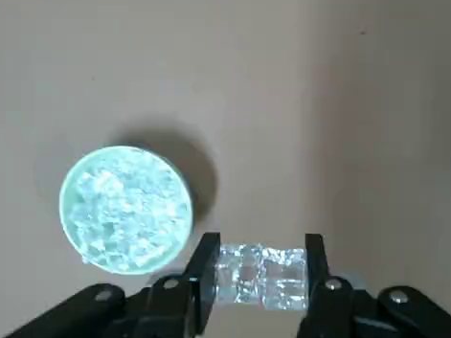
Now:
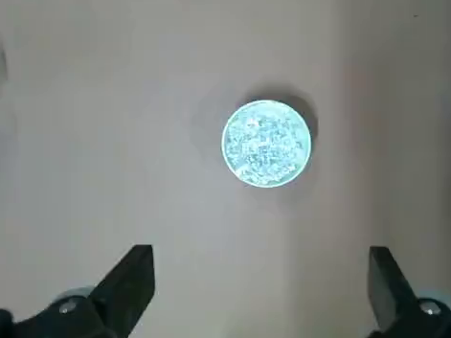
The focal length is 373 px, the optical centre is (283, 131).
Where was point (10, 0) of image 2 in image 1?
out of view
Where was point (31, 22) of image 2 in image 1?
out of view
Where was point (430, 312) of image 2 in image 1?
on the gripper
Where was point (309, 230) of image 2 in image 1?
hidden
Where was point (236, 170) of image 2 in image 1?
[79, 246]
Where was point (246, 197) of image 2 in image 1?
[111, 278]
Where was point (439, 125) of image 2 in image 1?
[388, 191]
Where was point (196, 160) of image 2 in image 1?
[41, 222]
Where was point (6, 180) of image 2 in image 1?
out of view
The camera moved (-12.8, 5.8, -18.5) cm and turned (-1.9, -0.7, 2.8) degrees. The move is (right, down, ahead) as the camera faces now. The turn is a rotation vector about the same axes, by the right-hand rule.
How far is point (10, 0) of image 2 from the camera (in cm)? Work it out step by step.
Match in image 1: out of view, so can't triangulate
Depth ≈ 59.0 cm
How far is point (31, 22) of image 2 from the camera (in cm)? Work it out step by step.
Match in image 1: out of view, so can't triangulate
Depth ≈ 59.5 cm
